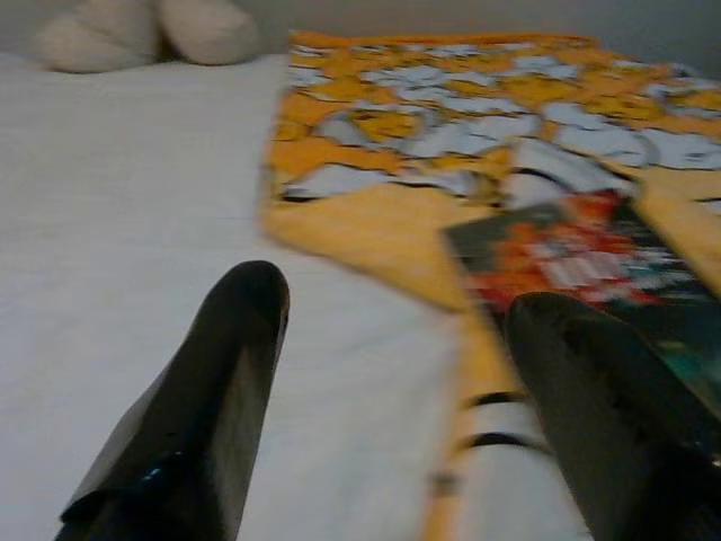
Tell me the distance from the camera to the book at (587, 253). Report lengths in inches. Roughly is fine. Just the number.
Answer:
12
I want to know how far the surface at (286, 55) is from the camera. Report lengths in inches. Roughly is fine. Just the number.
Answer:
40
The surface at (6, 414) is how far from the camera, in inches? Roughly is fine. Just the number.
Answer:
10
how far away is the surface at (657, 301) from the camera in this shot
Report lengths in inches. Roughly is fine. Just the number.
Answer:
11
